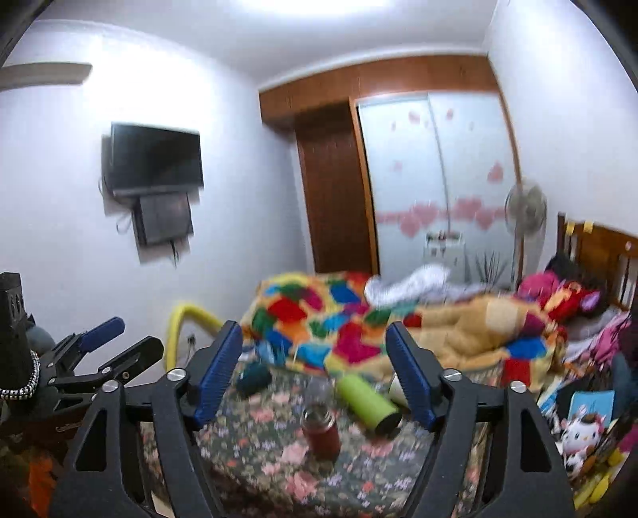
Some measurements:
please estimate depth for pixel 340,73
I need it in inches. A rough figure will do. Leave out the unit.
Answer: 78
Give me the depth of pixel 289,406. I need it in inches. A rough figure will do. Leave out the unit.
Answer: 21
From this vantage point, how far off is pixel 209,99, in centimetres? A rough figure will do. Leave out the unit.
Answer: 168
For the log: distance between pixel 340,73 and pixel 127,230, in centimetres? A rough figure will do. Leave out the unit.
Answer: 240
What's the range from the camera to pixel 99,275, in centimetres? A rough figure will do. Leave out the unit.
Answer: 97
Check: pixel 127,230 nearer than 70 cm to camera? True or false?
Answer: False.
